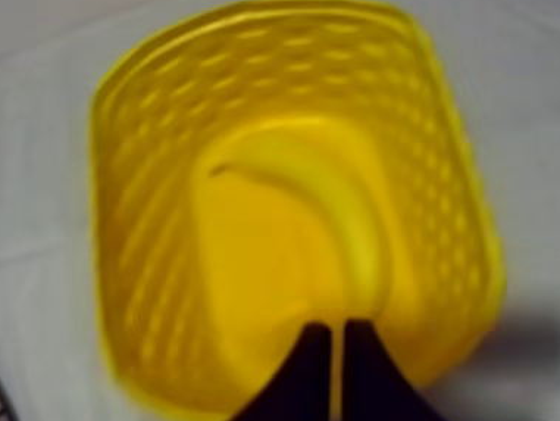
From where this photo was taken, how far away is the basket near x=143, y=175? Report lengths in centimetres.
Somewhere near 31.5 cm.
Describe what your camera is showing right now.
I'm looking down into a yellow basket with a textured pattern on its walls, and a yellow banana is lying on the bottom. The basket sits on a pale grey or white surface. The dark tips of my gripper are visible at the bottom edge of the view.
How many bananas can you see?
I can see one banana.
How far away does pixel x=11, y=156 sit from the point where this was shot? Report lengths in centimetres.
Estimated at 41.8 cm.
Tell me the distance between the camera and the banana near x=327, y=212. Report lengths in centimetres.
About 34.8 cm.
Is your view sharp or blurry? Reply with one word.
Blurry
